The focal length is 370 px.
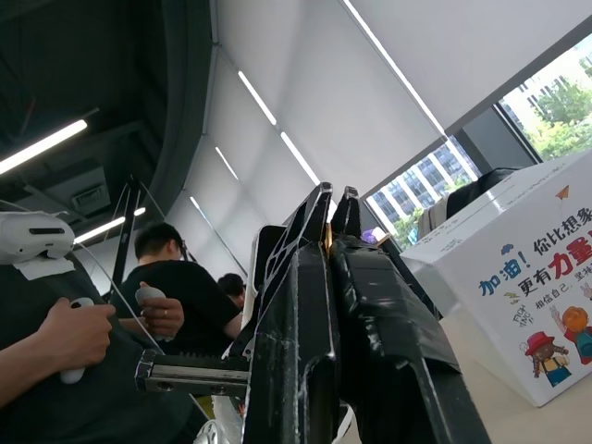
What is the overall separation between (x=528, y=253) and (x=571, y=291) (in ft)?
0.14

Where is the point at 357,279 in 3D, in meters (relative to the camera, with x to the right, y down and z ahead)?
(0.012, 0.010, 0.066)

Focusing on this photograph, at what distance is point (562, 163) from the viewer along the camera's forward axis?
306 millimetres

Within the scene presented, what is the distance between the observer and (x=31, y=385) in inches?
19.76

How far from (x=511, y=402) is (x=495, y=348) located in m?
0.06

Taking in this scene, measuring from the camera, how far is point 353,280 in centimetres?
6.5

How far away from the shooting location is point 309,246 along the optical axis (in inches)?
3.22

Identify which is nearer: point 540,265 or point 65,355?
point 540,265

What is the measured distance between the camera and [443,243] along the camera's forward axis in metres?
0.35

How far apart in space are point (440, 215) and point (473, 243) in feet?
2.30

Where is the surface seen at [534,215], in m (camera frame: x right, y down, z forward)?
(0.201, -0.005, 0.300)

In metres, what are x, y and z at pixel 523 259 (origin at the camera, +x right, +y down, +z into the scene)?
(0.191, 0.031, 0.299)

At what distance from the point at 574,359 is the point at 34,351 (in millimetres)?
630

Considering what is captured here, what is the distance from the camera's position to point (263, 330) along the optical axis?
0.06 meters

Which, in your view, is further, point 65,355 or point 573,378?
point 65,355

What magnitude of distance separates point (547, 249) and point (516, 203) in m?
0.04

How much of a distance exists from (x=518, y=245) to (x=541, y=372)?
0.10m

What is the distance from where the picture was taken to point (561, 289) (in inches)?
11.51

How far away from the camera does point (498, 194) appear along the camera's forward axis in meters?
0.37

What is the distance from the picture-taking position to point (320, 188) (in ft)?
0.36
